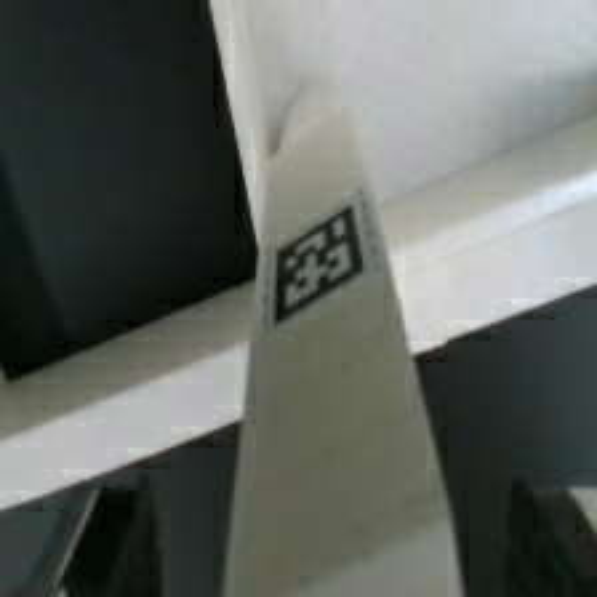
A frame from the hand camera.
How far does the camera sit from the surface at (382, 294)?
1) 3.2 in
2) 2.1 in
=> 1)
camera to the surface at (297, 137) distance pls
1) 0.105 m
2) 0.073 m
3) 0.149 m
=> 3)
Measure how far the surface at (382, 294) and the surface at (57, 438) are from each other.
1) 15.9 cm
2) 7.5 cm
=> 1)
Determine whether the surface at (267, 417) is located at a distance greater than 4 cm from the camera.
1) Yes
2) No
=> 1)
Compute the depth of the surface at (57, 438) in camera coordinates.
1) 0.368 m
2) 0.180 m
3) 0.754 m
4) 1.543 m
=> 2)
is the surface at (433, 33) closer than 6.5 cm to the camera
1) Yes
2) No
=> 2)
